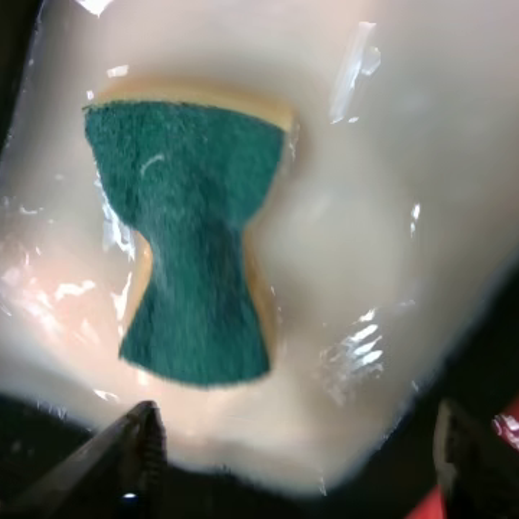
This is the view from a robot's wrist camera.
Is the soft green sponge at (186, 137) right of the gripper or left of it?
Left.

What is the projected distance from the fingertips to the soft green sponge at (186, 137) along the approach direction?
0.054 meters.

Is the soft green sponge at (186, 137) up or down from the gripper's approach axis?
Up.

